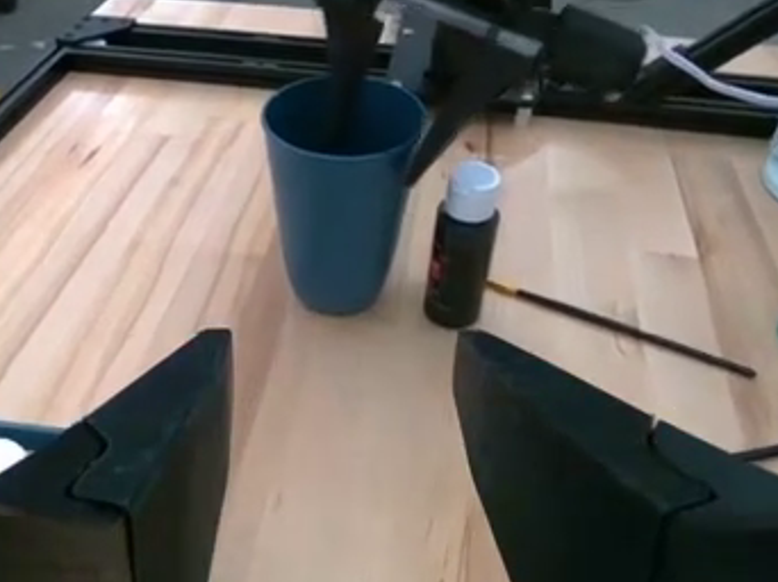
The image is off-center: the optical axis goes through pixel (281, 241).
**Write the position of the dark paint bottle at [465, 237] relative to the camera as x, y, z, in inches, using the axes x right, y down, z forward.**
[3.8, -0.1, 15.3]

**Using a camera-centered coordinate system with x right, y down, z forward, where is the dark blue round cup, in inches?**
[1.1, -1.0, 14.3]

